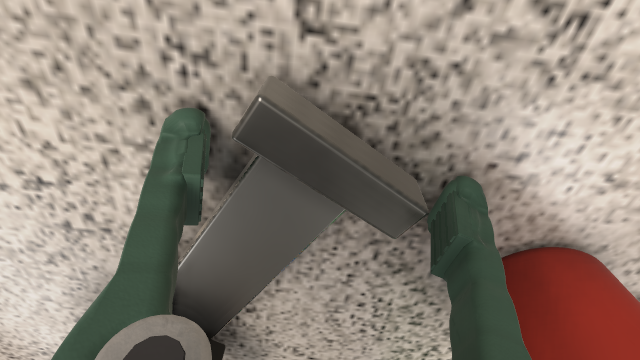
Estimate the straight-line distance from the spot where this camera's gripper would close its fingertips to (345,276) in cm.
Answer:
7.2

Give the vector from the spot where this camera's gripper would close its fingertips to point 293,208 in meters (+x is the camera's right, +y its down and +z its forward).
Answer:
(-0.015, 0.016, -0.003)

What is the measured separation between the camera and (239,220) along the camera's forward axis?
138 mm

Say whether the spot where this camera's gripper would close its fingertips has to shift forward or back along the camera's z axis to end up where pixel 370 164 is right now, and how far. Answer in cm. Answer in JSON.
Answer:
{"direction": "back", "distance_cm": 3.4}

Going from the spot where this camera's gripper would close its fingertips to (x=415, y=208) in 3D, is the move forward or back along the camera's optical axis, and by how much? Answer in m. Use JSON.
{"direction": "back", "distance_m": 0.030}

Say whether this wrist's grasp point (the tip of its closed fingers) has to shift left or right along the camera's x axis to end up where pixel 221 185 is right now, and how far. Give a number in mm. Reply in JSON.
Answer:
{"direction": "left", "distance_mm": 49}

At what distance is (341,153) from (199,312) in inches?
5.54

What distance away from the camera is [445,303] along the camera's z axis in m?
0.19

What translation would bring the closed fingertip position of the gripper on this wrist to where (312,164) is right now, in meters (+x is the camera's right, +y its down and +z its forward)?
(-0.006, -0.001, -0.039)

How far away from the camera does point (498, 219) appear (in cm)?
14.9

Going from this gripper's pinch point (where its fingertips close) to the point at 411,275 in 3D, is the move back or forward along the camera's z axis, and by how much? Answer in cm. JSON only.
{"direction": "forward", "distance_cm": 3.7}

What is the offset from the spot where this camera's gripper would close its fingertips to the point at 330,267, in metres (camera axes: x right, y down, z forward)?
(0.002, 0.053, 0.035)

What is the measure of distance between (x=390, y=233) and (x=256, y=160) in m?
0.06

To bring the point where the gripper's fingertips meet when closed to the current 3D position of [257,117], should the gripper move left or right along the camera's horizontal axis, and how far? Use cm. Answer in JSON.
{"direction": "left", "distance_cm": 2.2}

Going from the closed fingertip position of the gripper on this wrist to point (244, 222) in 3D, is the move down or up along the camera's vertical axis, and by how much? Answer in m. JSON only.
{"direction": "down", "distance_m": 0.023}

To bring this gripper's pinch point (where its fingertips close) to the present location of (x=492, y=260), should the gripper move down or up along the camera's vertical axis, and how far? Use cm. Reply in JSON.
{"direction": "down", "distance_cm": 3.0}

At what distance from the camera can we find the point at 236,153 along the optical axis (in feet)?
0.43

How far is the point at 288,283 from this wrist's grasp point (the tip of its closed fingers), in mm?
81

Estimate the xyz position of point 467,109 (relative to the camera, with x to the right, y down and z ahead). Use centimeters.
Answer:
(5.7, -2.7, 11.9)

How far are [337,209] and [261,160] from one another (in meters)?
0.04
